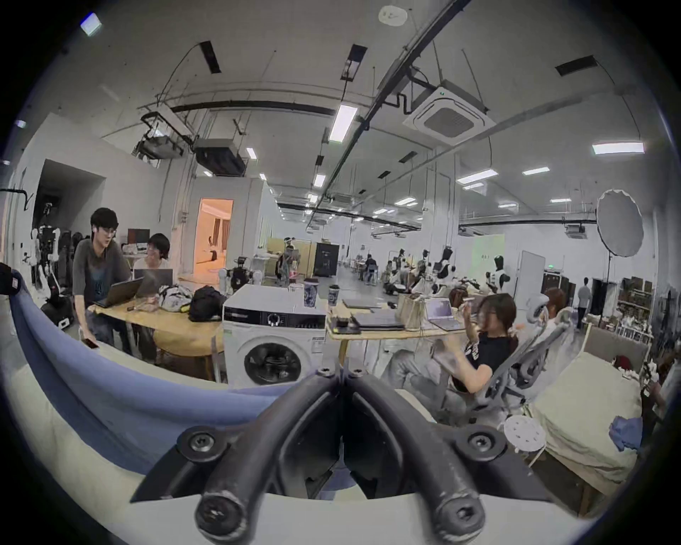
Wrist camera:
How long would a straight line from the surface at x=275, y=348 to the surface at x=289, y=127 be, in feet? Number only.

22.3

From where the camera stands, is the surface at x=267, y=318 or the surface at x=442, y=130 closer?

surface at x=267, y=318

What distance is the surface at x=265, y=365 from the camera at, in feet? Number only.

3.6

how about the surface at x=426, y=193, is it farther than 8.9 feet from the camera
True or false?

True

